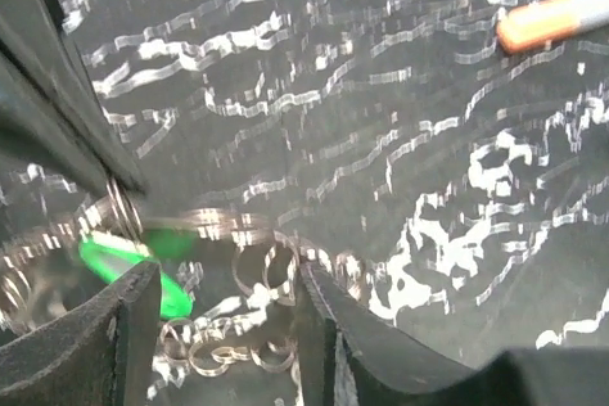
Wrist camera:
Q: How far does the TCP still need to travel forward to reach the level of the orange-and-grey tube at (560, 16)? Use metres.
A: 0.232 metres
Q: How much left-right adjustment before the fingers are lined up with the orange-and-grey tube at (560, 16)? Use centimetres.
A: right by 20.5 centimetres
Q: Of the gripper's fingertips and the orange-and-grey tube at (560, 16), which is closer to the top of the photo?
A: the orange-and-grey tube at (560, 16)
